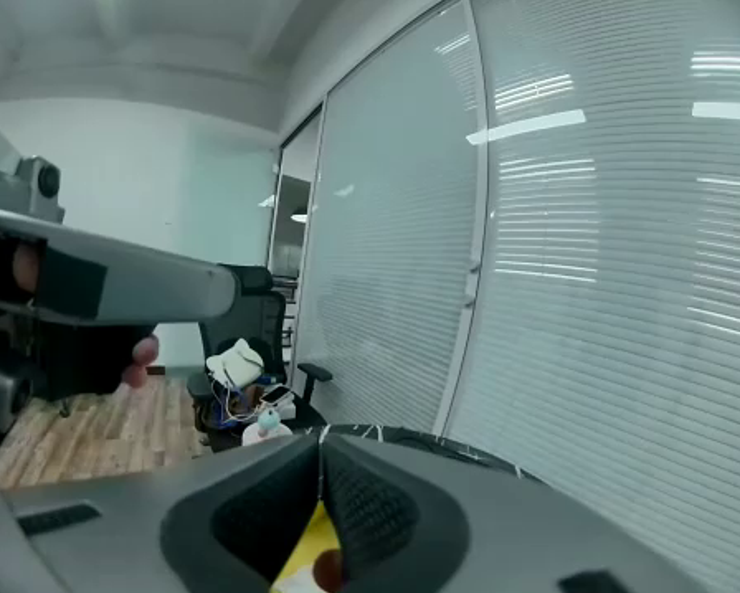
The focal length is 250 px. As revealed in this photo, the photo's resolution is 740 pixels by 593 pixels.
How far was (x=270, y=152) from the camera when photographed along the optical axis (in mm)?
2129

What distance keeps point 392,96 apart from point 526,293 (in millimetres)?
1006

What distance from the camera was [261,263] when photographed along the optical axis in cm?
222.0

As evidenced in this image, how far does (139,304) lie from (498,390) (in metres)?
0.729

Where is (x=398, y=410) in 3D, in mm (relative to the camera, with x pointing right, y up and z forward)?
(115, -408, 858)

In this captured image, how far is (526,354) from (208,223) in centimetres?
236.6

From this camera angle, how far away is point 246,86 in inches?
74.33

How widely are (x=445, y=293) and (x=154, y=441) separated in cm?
176.8

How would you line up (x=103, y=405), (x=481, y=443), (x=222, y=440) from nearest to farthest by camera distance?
1. (x=481, y=443)
2. (x=222, y=440)
3. (x=103, y=405)

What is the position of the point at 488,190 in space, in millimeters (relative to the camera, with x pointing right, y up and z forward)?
(340, 296, 672)

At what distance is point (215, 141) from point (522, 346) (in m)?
2.654

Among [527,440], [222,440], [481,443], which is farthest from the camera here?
[222,440]

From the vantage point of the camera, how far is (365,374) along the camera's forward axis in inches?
39.73

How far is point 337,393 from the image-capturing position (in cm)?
114.0

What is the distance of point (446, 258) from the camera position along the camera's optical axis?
776mm

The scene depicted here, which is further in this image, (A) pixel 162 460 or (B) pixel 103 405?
(B) pixel 103 405

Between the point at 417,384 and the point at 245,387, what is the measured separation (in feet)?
2.501

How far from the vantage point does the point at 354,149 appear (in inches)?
46.52

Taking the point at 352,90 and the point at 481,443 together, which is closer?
the point at 481,443

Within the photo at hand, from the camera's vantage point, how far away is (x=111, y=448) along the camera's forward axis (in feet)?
2.591

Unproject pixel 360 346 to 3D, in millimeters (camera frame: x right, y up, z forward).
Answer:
(-35, -212, 1053)

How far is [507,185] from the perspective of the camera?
2.075ft

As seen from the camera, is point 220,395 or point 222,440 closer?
point 222,440
